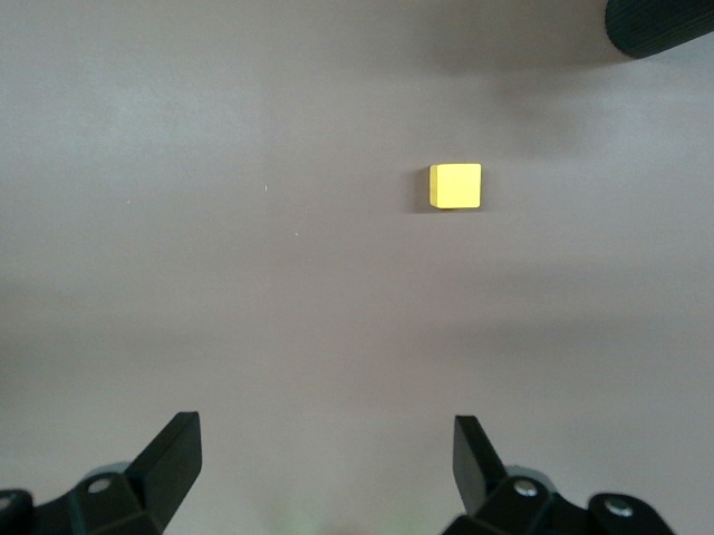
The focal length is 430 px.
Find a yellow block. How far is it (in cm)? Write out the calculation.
Location: (454, 183)
Opposite edges: (455, 164), (455, 207)
Size in the image = 207 − 164 = 43 px
Real size ≈ 4.9 cm
Depth = focal length × real size / size in the image = 430 × 4.9 / 43 = 49.0 cm
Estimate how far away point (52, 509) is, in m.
0.10
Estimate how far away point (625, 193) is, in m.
0.54
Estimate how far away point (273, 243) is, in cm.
55.0
